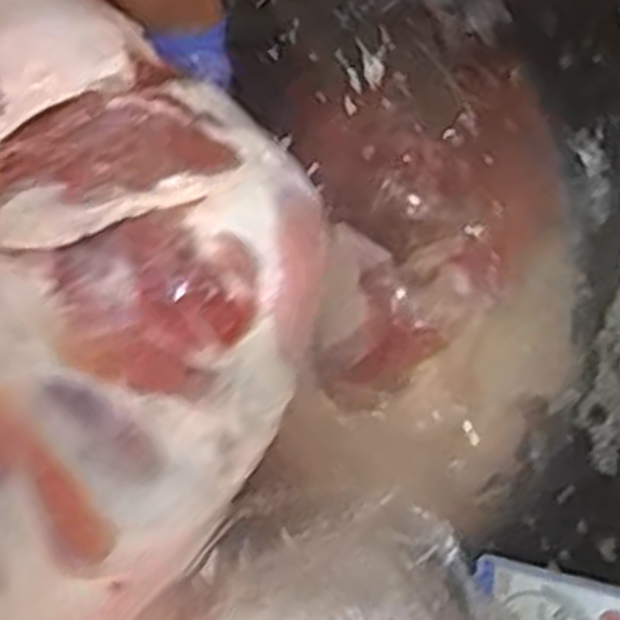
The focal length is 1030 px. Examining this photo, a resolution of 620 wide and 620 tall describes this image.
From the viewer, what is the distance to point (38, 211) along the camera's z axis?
358mm

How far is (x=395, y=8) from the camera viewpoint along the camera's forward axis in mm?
518

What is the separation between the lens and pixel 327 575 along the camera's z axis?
445mm

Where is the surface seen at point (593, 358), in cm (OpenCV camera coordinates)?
(13.0, 2.1, 49.9)

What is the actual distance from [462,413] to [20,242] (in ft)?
0.769

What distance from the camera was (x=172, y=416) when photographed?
0.381m

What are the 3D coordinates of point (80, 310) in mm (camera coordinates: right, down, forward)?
(-81, 0, 359)

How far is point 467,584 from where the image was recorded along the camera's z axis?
17.82 inches

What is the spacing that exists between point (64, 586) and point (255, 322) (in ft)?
0.415

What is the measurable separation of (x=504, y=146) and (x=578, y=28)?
0.248 feet

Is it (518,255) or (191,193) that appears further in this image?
(518,255)

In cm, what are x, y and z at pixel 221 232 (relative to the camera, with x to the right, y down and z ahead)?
(-3.4, -3.0, 39.2)

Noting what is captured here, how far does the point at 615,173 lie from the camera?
50.9 centimetres

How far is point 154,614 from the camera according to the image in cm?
43.5

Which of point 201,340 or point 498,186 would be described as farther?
point 498,186

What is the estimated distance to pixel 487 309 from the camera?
0.508m

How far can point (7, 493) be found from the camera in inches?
15.25

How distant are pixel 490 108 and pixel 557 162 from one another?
1.65 inches

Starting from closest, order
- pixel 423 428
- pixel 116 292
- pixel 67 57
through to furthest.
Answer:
pixel 116 292 → pixel 67 57 → pixel 423 428

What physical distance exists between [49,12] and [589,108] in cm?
27.1

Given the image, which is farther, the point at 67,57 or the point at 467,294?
the point at 467,294

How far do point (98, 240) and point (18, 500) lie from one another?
0.105 m

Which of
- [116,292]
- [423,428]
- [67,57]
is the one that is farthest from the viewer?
[423,428]
